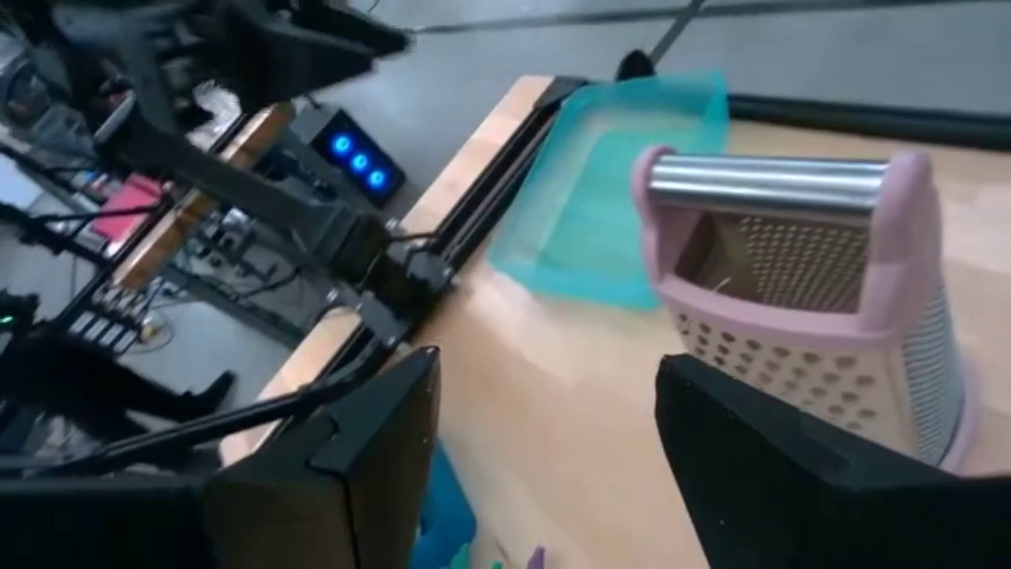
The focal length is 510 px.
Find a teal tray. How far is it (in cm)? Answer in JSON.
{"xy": [566, 250], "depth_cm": 57.9}
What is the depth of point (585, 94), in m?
0.628
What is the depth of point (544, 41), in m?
2.662
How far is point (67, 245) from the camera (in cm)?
160.9
